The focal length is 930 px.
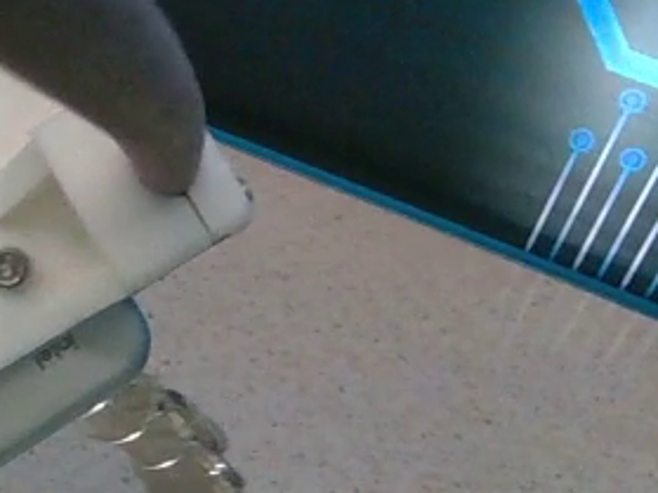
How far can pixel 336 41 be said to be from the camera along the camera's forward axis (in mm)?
677

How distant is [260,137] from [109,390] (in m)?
0.62

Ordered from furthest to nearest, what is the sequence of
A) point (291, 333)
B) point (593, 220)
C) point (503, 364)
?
point (593, 220) > point (503, 364) > point (291, 333)

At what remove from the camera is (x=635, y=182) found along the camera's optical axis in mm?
674

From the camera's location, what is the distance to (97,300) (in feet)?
0.37

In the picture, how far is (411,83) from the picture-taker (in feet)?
2.23

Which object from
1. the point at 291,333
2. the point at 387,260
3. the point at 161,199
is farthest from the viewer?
the point at 387,260

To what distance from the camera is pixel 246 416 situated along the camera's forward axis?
1.500ft

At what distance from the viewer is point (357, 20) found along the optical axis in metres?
0.67

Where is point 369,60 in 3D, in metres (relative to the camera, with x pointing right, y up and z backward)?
(0.029, 0.137, -0.677)

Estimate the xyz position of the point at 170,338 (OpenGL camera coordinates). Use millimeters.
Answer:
(-84, -48, -485)

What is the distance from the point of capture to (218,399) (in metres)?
0.46

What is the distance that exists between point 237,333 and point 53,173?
40.4 centimetres

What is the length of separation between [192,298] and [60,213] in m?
0.41

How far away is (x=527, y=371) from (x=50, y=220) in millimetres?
484

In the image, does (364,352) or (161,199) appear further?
(364,352)

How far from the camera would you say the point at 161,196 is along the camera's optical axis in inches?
4.35

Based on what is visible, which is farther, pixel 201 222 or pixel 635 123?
pixel 635 123

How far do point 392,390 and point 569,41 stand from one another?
0.28m

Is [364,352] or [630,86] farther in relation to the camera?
[630,86]

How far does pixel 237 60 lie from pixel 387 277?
8.58 inches

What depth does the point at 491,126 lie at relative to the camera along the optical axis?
679 mm

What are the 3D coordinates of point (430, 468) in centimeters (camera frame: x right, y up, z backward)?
(4.9, -10.8, -46.9)
